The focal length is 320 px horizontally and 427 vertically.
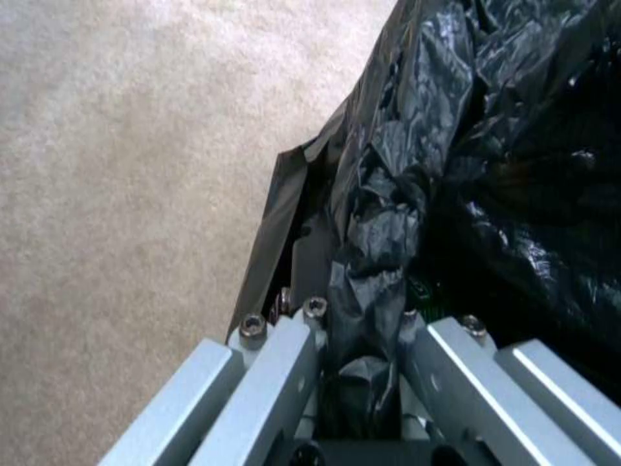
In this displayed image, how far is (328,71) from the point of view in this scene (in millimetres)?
759

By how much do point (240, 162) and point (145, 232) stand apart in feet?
0.59

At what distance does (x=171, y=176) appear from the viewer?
49.1 centimetres

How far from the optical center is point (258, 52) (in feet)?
2.35

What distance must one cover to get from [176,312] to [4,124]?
344mm

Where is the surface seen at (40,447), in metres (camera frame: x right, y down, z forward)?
(-0.263, 0.160, 0.300)

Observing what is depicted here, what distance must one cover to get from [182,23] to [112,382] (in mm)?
588

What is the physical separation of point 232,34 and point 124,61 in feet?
0.79

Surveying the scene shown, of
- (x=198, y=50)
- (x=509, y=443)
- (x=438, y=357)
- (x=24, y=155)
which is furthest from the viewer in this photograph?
(x=198, y=50)

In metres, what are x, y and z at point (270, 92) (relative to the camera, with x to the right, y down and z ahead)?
(-0.086, -0.214, 0.658)

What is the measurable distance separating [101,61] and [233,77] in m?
0.24

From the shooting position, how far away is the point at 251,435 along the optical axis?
0.240ft

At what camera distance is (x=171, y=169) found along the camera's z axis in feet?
1.64

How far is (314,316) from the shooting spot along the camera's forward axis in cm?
11.8

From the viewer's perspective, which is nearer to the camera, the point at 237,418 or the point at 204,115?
the point at 237,418

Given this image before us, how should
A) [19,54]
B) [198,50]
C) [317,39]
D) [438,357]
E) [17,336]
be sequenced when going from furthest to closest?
[317,39]
[198,50]
[19,54]
[17,336]
[438,357]

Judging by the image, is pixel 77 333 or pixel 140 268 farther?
pixel 140 268

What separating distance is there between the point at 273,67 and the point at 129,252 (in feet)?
1.45

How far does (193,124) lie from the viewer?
0.56m

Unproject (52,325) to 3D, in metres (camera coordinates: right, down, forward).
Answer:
(-0.293, 0.082, 0.351)

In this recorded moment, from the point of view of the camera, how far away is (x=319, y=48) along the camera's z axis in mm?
800

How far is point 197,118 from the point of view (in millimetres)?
566

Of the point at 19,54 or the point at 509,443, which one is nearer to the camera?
the point at 509,443
